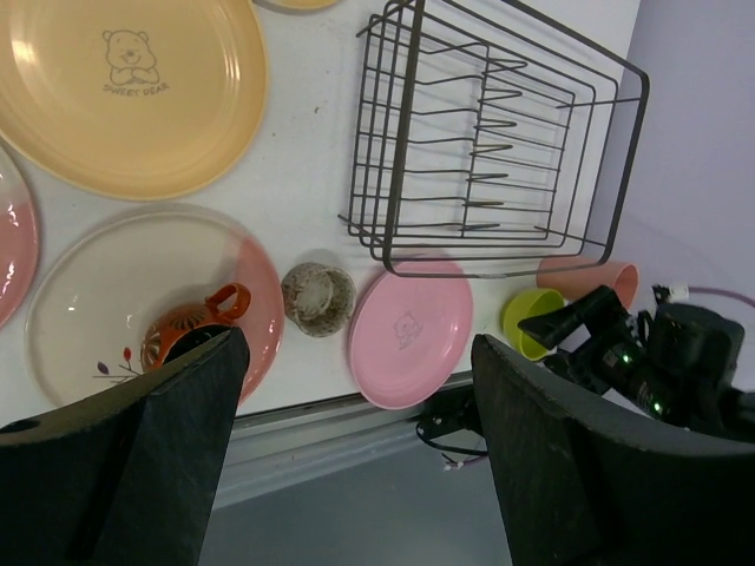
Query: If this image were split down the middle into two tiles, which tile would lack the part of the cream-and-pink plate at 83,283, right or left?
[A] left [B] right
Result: B
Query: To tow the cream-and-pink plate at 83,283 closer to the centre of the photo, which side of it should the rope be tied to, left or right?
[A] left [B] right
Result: B
